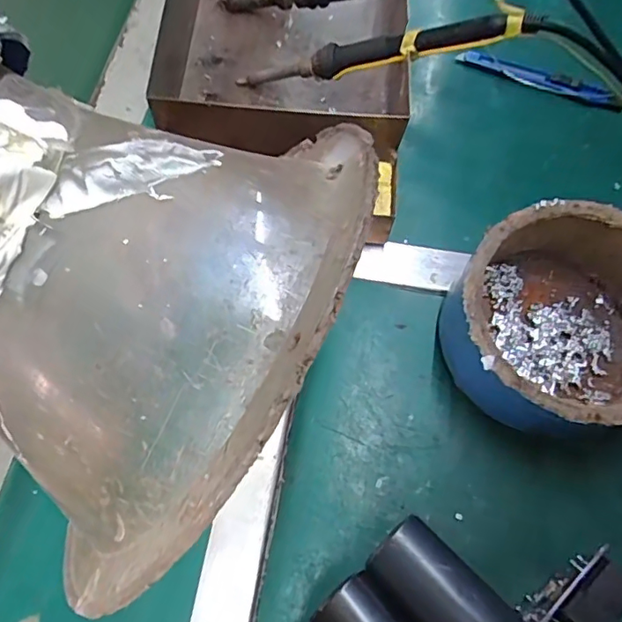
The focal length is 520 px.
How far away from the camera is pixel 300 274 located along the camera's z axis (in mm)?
156

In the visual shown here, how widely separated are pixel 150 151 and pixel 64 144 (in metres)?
0.026

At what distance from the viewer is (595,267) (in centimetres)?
33.7

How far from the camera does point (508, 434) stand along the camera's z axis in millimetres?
314

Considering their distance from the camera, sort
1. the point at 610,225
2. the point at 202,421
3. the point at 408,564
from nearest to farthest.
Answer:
the point at 202,421
the point at 408,564
the point at 610,225

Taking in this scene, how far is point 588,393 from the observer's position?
325 mm

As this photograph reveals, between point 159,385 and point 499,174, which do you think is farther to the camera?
point 499,174

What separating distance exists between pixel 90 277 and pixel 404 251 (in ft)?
0.806

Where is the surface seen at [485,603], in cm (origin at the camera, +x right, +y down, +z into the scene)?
(7.2, 12.1, 21.7)

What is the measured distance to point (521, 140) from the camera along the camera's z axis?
405 mm

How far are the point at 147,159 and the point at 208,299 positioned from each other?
0.054m

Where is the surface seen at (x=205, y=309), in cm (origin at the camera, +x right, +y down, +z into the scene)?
(-3.0, 0.0, 14.8)

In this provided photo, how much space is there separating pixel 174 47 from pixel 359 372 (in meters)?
0.286

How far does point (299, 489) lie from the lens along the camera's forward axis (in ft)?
0.973

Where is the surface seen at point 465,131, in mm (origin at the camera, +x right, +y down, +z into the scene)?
(114, -133, 398)

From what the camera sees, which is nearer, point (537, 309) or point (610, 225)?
point (610, 225)

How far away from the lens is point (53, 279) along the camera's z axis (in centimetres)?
14.9

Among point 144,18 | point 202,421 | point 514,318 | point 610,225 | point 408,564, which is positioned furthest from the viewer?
point 144,18

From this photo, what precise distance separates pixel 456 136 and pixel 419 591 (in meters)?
0.310

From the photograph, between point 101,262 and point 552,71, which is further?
point 552,71

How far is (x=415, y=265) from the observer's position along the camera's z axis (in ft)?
1.159

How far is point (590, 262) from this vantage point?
1.105 feet
